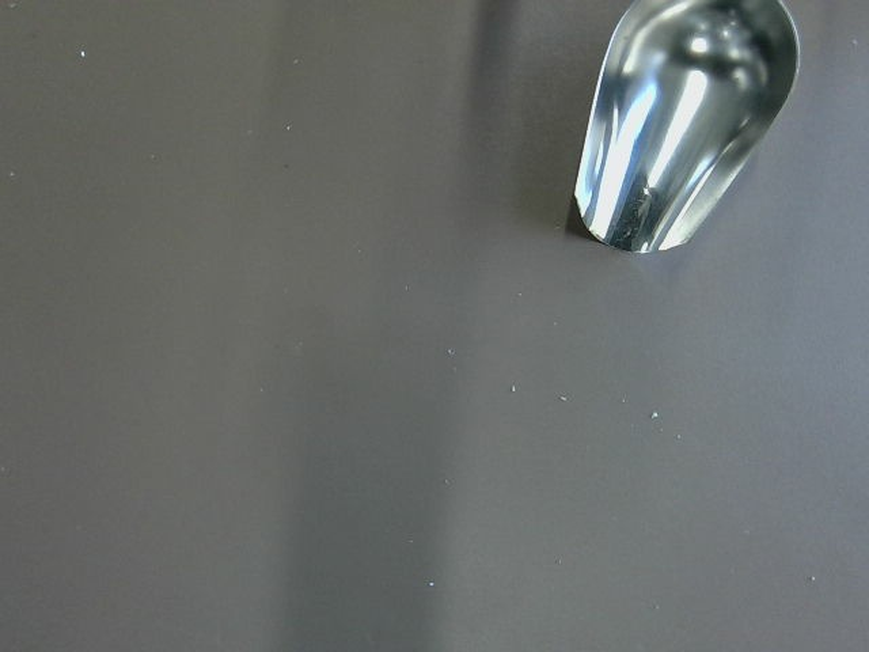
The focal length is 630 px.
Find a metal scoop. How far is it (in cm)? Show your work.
Location: (698, 74)
Edges: (595, 101), (761, 138)
Size in pixels = sqrt((761 - 595)**2 + (138 - 101)**2) = 170 px
Actual size ~ 9.0 cm
Depth = focal length * actual size / size in pixels = 630 * 9.0 / 170 = 33.4 cm
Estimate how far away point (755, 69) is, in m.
0.333
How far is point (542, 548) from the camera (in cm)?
35.5
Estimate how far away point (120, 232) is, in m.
0.389
